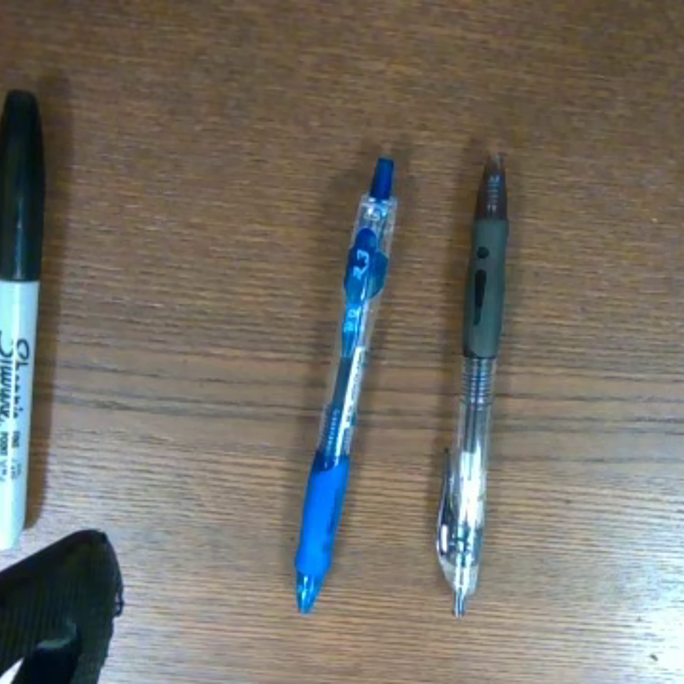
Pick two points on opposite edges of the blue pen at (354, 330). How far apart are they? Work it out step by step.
True size ≈ 14.4 cm
Edge pixels: (302, 613), (387, 159)
Size in pixels = √((387 - 302)² + (613 - 159)²) = 462 px
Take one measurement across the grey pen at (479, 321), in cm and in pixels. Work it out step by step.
True size ≈ 14.4 cm
Edge pixels: (453, 610), (494, 156)
Size in pixels = √((494 - 453)² + (610 - 156)²) = 456 px
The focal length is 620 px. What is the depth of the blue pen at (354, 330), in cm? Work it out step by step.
Depth = focal length · true size / size in pixels = 620 · 14.4 / 462 = 19.3 cm
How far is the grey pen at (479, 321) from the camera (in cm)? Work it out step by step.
Depth = focal length · true size / size in pixels = 620 · 14.4 / 456 = 19.6 cm
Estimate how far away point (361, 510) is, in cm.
20.0
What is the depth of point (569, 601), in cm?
21.0
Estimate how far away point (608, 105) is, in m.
0.177
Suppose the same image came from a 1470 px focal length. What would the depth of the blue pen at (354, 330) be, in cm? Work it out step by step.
Depth = focal length · true size / size in pixels = 1470 · 14.4 / 462 = 45.8 cm
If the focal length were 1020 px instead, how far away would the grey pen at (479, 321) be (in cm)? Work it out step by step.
Depth = focal length · true size / size in pixels = 1020 · 14.4 / 456 = 32.2 cm
